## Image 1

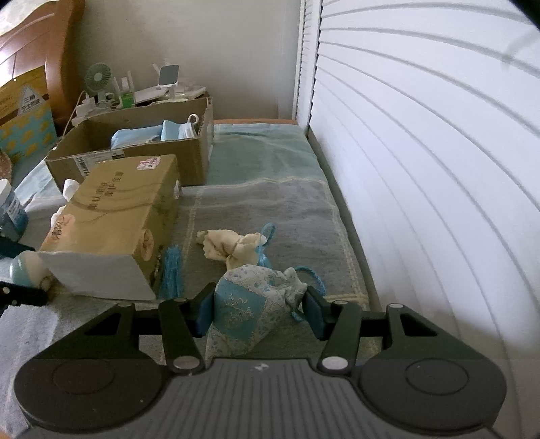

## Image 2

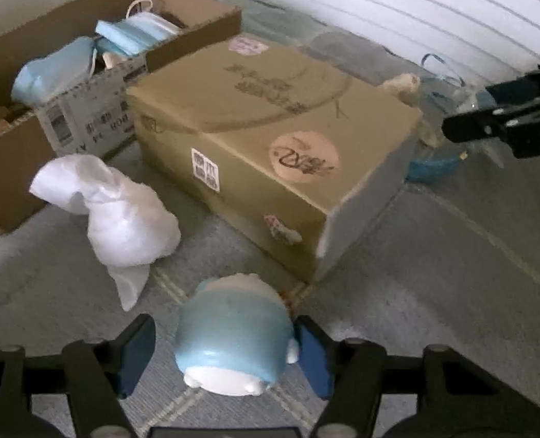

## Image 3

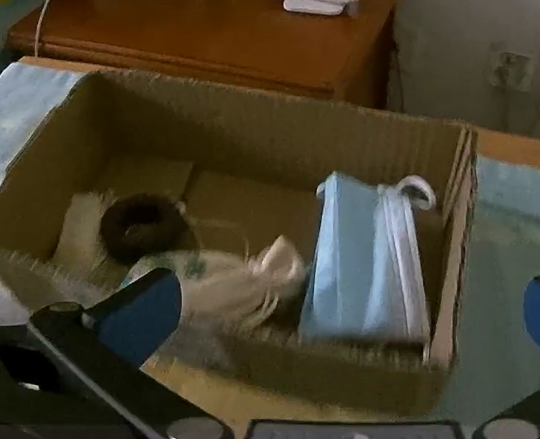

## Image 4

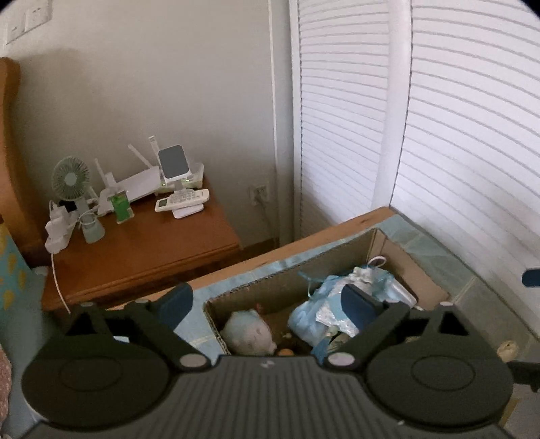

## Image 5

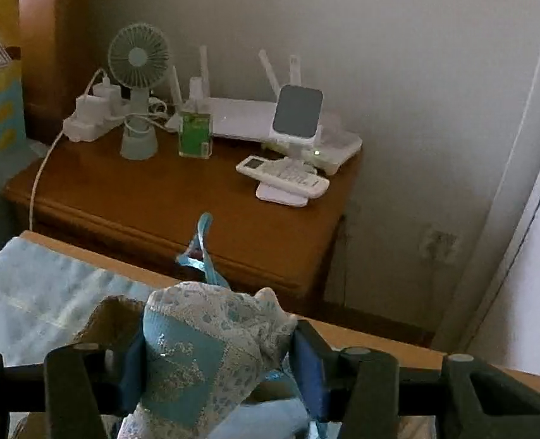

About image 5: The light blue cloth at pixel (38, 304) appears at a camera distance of three hundred eighty-six millimetres.
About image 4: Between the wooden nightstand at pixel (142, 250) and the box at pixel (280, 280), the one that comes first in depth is the box.
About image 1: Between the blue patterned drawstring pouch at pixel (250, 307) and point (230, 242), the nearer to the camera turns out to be the blue patterned drawstring pouch at pixel (250, 307).
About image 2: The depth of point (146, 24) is two hundred seventy-five millimetres.
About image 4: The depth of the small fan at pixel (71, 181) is four hundred thirty-six millimetres.
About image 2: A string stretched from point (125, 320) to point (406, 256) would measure one hundred fifty-one millimetres.
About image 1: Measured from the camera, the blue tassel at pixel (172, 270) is one hundred ninety-six millimetres away.
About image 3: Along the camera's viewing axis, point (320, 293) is two hundred forty-one millimetres out.
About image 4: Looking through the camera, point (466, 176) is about two hundred ninety-four millimetres away.
